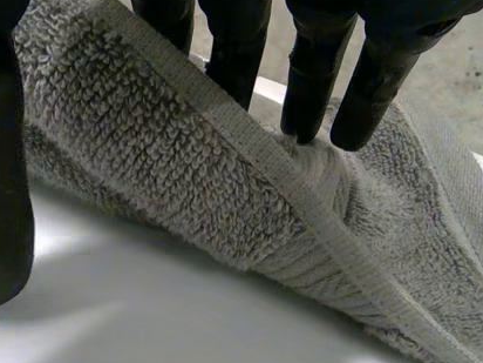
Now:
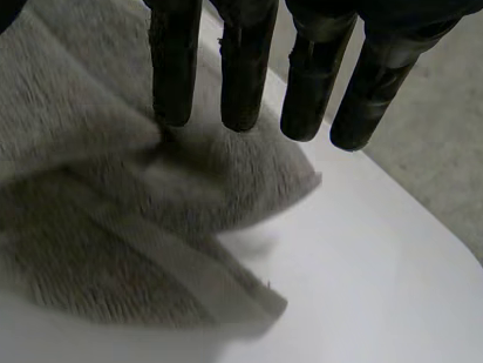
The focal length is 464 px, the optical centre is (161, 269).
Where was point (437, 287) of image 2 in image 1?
out of view
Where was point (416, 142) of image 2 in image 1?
out of view
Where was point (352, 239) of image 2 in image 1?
out of view
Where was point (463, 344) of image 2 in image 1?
out of view
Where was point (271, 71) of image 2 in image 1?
out of view
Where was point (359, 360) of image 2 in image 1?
out of view
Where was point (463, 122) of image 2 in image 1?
out of view
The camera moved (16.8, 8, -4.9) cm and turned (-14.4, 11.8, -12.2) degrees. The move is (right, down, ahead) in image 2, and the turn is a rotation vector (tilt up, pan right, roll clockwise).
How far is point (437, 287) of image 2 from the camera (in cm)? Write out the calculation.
Match in image 1: out of view, so can't triangulate
Depth by eye ≈ 42.9 cm
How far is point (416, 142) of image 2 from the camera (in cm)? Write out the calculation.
Match in image 1: out of view, so can't triangulate
Depth by eye ≈ 57.1 cm
